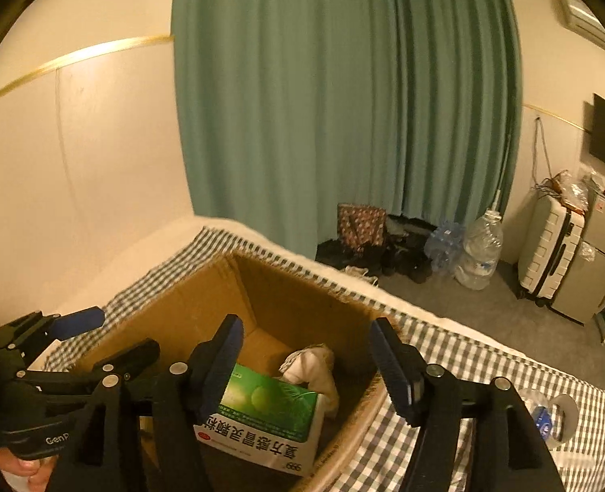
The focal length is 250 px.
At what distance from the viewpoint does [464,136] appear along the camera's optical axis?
4.419 feet

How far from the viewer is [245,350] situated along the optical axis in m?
0.327

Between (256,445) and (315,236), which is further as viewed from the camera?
(315,236)

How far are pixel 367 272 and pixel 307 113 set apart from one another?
84.7cm

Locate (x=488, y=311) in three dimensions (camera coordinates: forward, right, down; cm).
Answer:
(104.6, 100.8, 34.6)

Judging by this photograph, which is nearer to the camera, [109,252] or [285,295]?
[285,295]

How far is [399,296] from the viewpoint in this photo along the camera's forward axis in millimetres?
1211

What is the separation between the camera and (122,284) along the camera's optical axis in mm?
452

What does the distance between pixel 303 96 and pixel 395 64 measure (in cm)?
105.1

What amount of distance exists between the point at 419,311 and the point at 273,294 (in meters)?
0.242

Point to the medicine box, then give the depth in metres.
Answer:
(267, 420), 0.145 metres

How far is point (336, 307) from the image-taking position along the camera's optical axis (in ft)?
0.714

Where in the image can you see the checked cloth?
[469, 368]

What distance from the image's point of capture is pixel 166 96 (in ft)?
1.594

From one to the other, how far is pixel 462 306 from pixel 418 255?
0.418m

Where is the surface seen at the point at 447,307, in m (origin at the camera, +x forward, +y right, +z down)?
(1.115, 0.756, 0.314)

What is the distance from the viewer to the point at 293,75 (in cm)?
81.6

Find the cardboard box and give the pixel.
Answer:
(291, 291)

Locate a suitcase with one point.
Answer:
[548,251]

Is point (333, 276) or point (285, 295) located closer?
point (285, 295)

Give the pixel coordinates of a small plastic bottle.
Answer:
(542,420)

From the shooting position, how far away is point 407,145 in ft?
5.435
